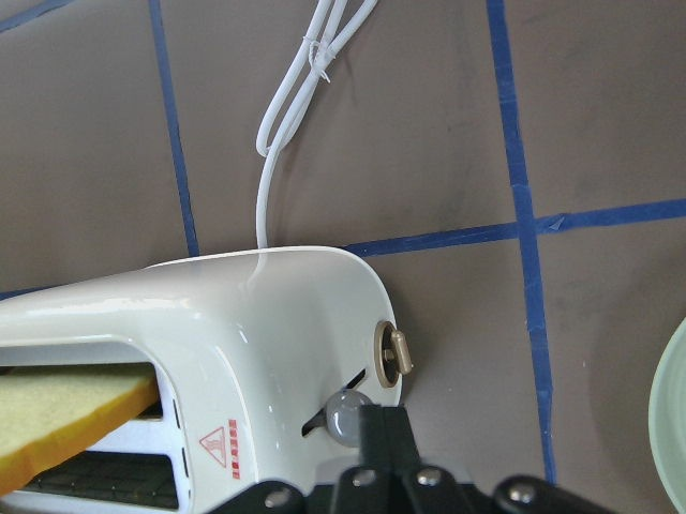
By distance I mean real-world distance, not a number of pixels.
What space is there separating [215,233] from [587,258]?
25.8 centimetres

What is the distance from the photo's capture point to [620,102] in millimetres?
274

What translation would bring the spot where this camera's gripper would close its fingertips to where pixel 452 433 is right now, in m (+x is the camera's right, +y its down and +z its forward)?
(0.058, 0.059, 0.170)

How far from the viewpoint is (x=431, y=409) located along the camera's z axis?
33.3 centimetres

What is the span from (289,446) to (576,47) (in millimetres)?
259

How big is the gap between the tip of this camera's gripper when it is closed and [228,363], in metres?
0.07

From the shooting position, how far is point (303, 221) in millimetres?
351

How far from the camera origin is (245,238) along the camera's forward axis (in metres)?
0.37

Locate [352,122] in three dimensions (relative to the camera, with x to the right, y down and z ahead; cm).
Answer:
(0.2, -8.8, 33.1)

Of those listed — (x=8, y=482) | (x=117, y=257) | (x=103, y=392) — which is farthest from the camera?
(x=117, y=257)

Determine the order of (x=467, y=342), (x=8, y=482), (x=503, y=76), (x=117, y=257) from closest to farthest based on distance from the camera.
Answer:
1. (x=8, y=482)
2. (x=503, y=76)
3. (x=467, y=342)
4. (x=117, y=257)

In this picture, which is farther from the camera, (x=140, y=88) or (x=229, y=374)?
(x=140, y=88)

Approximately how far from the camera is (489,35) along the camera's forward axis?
29.4cm

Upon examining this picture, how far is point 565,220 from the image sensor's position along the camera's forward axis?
291mm

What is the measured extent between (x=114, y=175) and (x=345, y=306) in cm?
25.6

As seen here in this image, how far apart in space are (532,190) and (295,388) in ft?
0.61

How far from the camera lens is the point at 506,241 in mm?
304

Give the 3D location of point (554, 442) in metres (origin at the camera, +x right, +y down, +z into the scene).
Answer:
(0.128, 0.117, 0.307)

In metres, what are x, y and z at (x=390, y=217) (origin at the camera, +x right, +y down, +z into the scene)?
(0.027, -0.024, 0.328)

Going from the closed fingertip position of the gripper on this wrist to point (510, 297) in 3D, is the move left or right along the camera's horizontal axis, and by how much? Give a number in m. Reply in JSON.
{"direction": "right", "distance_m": 0.089}

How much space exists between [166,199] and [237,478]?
257 millimetres

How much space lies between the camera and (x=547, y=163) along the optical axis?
0.955 ft

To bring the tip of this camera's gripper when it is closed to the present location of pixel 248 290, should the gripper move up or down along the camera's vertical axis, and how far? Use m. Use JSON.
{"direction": "up", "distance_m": 0.044}

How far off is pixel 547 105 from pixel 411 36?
3.70 inches

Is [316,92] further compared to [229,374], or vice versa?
[316,92]

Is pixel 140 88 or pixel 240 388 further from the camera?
pixel 140 88

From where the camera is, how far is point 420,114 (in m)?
0.31
